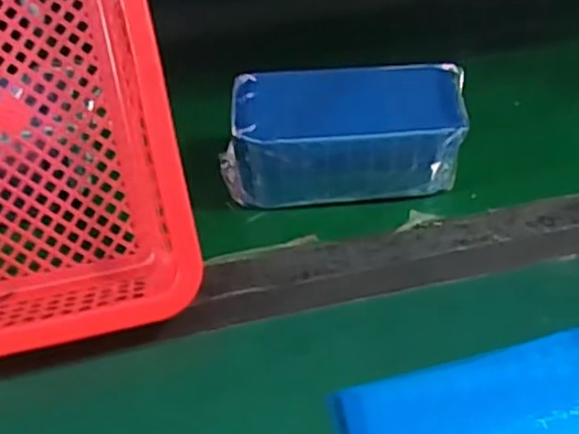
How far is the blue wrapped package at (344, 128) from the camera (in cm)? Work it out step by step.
Opposite edges: (228, 143), (469, 128)
Actual span ≈ 13.7 cm
Span in the image = √((469 − 228)² + (143 − 128)²) = 241 px
Focal length ≈ 710 px
Distance = focal length × actual span ÷ span in the image = 710 × 13.7 ÷ 241 = 40.4 cm
